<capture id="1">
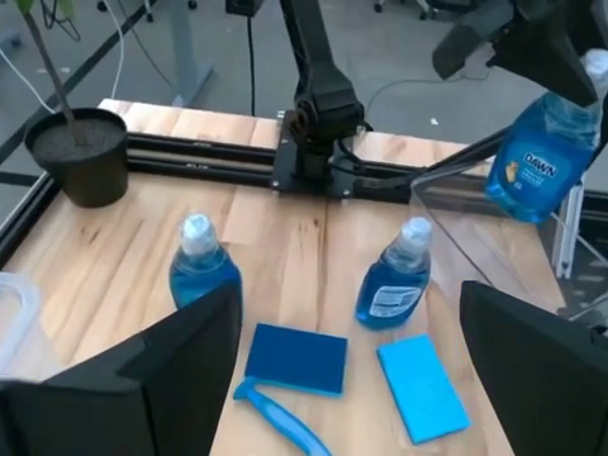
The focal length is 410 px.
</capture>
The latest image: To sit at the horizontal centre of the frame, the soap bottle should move right.
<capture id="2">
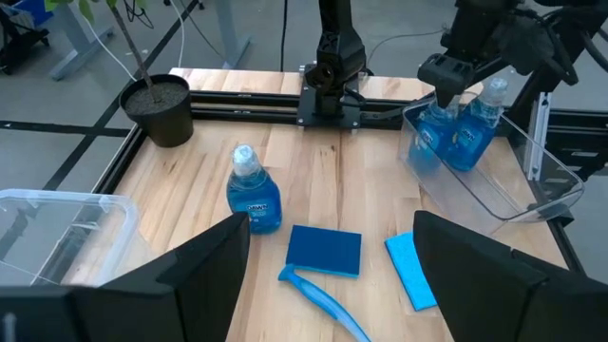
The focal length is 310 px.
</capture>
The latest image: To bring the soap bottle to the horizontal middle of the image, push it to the left.
